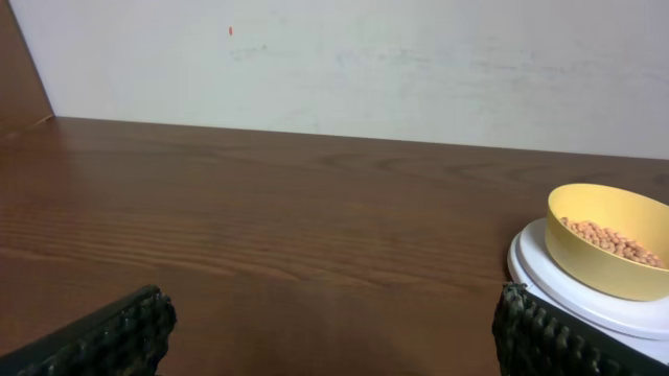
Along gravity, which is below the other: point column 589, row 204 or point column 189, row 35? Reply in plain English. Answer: The one that's lower is point column 589, row 204.
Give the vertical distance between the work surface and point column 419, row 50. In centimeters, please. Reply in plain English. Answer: Relative to the work surface, the height of point column 419, row 50 is 15.0 cm.
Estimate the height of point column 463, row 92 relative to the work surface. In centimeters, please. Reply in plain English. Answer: Relative to the work surface, the height of point column 463, row 92 is 9.1 cm.
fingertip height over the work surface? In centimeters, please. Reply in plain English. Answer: To bring its tips level with the work surface, the hand must descend 16.0 cm.
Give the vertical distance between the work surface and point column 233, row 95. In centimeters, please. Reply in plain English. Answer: Point column 233, row 95 is 5.9 cm above the work surface.
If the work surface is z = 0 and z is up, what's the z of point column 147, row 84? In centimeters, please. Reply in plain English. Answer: Point column 147, row 84 is 6.8 cm above the work surface.
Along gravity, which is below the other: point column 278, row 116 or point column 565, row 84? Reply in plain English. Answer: Of point column 278, row 116 and point column 565, row 84, point column 278, row 116 is lower.
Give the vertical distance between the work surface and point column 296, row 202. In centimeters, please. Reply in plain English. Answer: Point column 296, row 202 is 0.0 cm above the work surface.
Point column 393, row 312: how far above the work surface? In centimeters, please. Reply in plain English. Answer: Point column 393, row 312 is 0.0 cm above the work surface.
